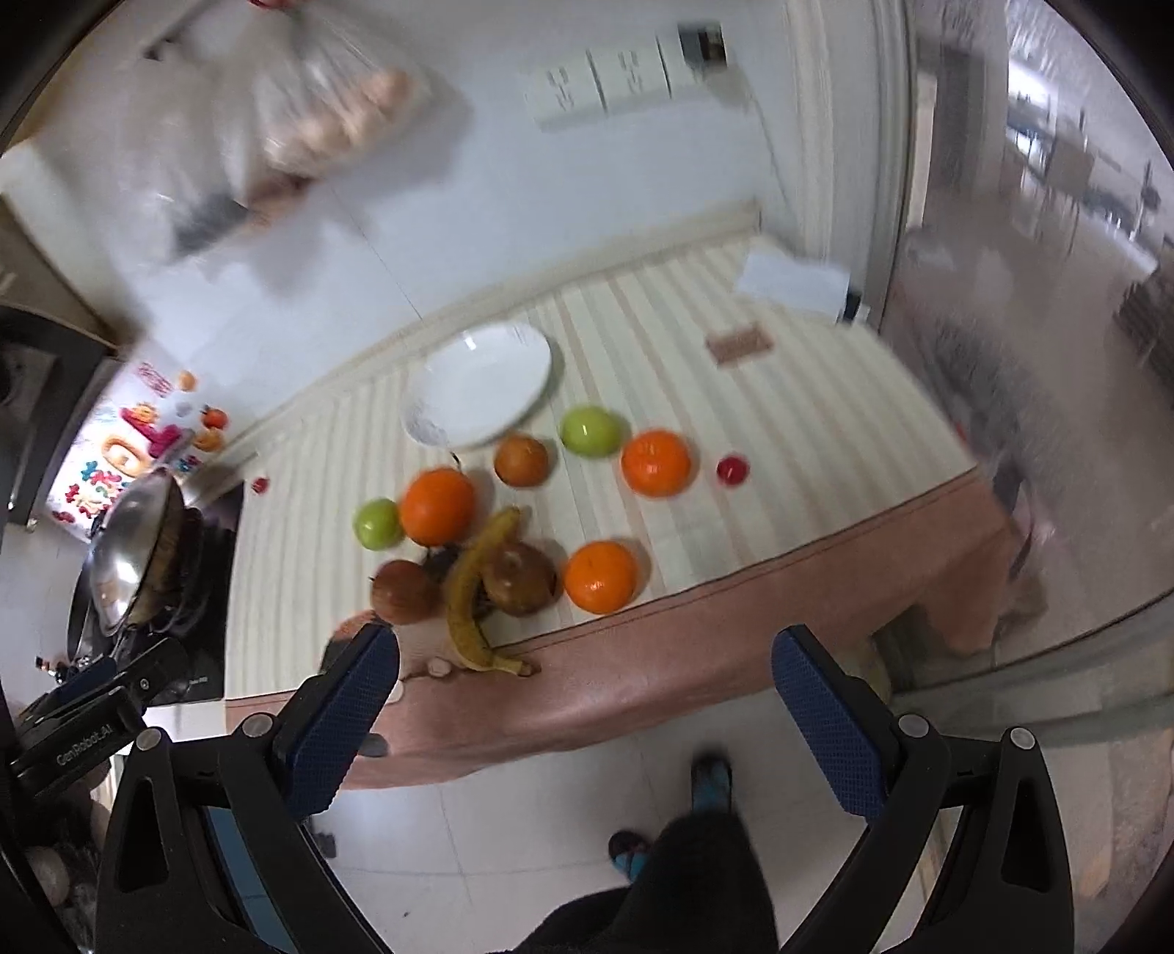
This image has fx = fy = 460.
Which direction, right or left, would a robot push the banana to get it to the striped cloth @ (837, 435)?
A. left B. right
Answer:
B.
Horizontally in the photo, is the path from the striped cloth @ (837, 435) to the green apple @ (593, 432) to the right or to the left?
A. right B. left
Answer:
B.
Does the green apple span more than 7.6 cm in width?
A. Yes B. No
Answer:
B.
with the banana as reference, is the green apple up or down in the image
A. up B. down
Answer:
A.
